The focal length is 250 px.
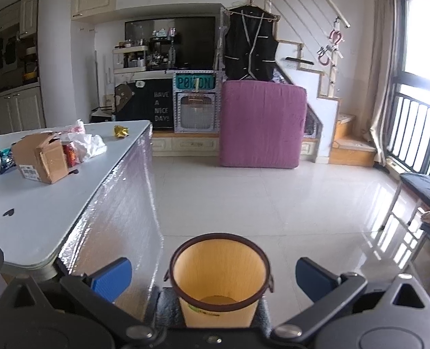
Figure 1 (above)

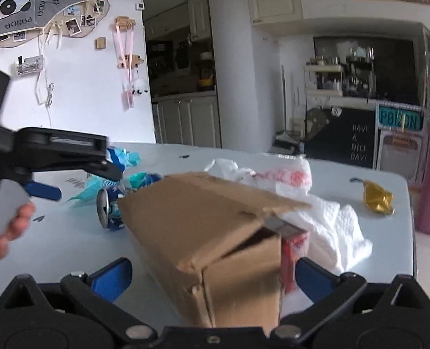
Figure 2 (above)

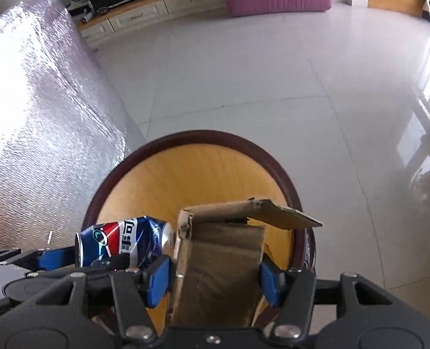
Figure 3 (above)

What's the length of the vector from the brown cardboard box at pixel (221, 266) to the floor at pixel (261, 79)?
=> 1.11 m
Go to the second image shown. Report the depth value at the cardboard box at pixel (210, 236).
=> 0.11 m
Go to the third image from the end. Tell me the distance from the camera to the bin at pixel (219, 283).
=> 0.73 m
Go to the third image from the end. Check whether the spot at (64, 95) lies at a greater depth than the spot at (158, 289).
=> Yes
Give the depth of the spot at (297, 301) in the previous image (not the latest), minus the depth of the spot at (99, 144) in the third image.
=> -0.27 m
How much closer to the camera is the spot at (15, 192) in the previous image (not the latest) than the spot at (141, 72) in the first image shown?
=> 2.00 m
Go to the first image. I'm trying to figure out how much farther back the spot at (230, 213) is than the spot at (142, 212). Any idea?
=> 0.95 m
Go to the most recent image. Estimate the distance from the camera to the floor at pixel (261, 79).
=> 1.09 m
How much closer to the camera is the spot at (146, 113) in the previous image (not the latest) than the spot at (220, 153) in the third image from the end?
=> 0.84 m
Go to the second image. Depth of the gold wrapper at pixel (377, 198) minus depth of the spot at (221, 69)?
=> -1.93 m
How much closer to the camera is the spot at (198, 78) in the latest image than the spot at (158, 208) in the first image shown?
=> 0.47 m
